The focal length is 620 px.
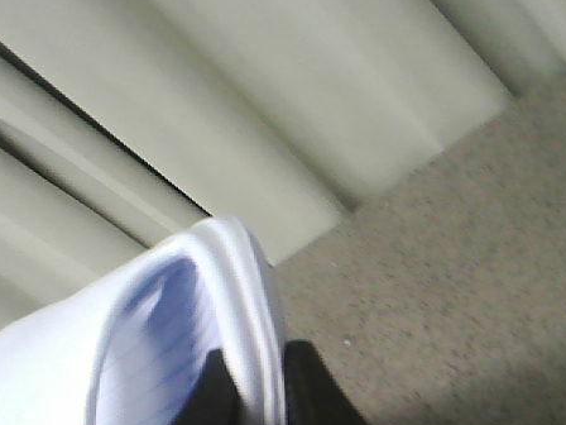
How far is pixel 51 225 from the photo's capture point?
58.7 centimetres

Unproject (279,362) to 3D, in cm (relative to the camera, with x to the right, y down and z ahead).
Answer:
(-0.1, 2.5, 10.3)

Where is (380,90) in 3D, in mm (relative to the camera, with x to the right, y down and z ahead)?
(79, -99, 508)

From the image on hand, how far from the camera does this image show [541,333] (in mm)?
348

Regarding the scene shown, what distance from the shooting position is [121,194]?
564 mm

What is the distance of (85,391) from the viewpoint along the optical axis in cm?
14.0

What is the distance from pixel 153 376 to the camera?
0.15 meters

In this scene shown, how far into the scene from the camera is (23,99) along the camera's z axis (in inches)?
20.07

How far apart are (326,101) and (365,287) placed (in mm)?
162

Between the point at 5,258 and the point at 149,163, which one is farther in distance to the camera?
the point at 5,258

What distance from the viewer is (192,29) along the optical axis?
0.51 m

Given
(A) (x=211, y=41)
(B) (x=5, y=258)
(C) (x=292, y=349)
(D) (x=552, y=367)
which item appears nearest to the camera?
(C) (x=292, y=349)

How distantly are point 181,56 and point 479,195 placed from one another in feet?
0.85

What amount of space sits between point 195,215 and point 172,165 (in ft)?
0.20

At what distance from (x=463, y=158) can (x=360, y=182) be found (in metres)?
0.10

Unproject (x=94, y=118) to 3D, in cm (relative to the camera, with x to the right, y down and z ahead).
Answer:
(-15.8, -7.9, 51.6)

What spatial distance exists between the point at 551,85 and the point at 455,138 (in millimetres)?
81

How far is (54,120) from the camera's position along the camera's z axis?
1.709 feet

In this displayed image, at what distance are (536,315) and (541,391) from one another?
0.05 m

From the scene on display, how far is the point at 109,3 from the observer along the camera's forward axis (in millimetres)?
478

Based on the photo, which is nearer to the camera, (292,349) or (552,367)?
(292,349)

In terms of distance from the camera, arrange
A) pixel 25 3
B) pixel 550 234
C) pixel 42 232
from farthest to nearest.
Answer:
pixel 42 232 > pixel 25 3 > pixel 550 234

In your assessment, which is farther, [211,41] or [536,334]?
[211,41]
